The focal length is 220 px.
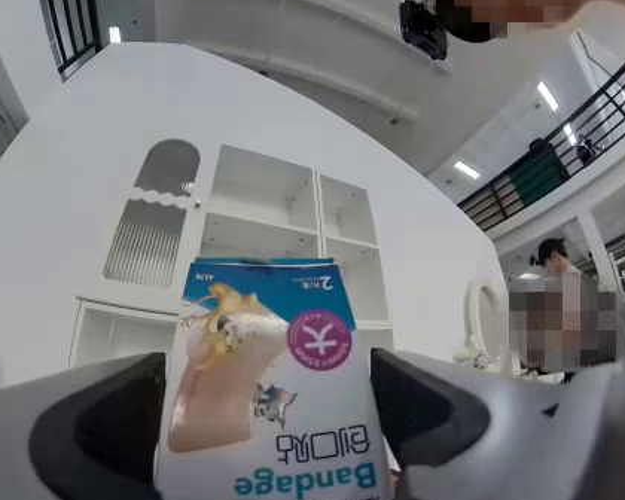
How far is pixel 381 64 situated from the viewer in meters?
3.916

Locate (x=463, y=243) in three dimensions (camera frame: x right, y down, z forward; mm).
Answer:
(1270, -52, 1777)

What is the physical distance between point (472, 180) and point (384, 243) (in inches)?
260.57

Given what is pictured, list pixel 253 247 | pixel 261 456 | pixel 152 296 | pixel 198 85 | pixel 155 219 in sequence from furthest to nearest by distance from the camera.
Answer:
1. pixel 198 85
2. pixel 253 247
3. pixel 155 219
4. pixel 152 296
5. pixel 261 456

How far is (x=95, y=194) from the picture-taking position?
0.680 meters

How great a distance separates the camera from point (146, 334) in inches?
24.61

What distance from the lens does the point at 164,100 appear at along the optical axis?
1053 mm

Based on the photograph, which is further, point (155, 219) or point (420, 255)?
point (420, 255)

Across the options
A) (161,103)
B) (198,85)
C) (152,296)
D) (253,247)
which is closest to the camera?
(152,296)

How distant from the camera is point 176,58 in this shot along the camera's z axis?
1.304 meters

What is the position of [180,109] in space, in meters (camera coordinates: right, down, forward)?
(-0.766, -0.871, 1.073)

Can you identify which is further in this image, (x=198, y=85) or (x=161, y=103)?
(x=198, y=85)

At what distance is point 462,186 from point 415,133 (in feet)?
8.107

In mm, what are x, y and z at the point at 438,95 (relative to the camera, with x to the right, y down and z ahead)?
(2955, -3380, 4293)

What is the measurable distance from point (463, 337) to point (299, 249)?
4.242ft

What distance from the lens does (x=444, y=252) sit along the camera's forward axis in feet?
5.140

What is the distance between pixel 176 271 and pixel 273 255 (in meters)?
0.461

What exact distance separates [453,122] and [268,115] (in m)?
5.035

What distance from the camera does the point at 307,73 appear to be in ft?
12.957

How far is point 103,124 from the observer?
2.655ft

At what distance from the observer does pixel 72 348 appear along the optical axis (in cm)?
31.0

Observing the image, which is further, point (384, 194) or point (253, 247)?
point (384, 194)

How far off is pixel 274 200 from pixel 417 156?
210.09 inches
